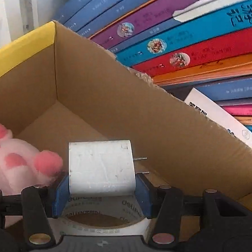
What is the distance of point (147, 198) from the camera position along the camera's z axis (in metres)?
0.106

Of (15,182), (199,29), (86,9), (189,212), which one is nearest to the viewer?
(189,212)

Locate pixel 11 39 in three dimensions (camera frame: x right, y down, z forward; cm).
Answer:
(-12.6, -9.9, 19.6)

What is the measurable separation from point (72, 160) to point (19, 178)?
0.041m

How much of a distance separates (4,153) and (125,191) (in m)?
0.095

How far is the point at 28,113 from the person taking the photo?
21.9cm

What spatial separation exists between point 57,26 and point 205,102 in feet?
0.524

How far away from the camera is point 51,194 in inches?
3.88

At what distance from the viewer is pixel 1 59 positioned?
139mm

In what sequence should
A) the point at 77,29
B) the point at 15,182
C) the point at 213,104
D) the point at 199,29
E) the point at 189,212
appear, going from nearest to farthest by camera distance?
1. the point at 189,212
2. the point at 15,182
3. the point at 199,29
4. the point at 213,104
5. the point at 77,29

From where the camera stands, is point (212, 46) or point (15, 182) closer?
point (15, 182)

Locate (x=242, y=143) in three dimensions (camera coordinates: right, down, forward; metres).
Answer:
(0.085, 0.012, 0.135)

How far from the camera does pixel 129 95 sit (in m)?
0.171

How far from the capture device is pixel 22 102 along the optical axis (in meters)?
0.198

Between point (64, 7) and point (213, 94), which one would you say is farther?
point (64, 7)

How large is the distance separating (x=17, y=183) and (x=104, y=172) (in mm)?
63

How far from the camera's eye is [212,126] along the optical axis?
0.462 feet

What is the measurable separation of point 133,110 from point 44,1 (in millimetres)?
219

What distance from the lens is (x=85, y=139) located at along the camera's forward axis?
9.53 inches

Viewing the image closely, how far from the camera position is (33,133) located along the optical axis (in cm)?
23.2

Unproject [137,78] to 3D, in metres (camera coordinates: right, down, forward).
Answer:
(0.009, -0.035, 0.154)

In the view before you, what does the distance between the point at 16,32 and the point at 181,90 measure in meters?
0.194

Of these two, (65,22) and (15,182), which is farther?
(65,22)
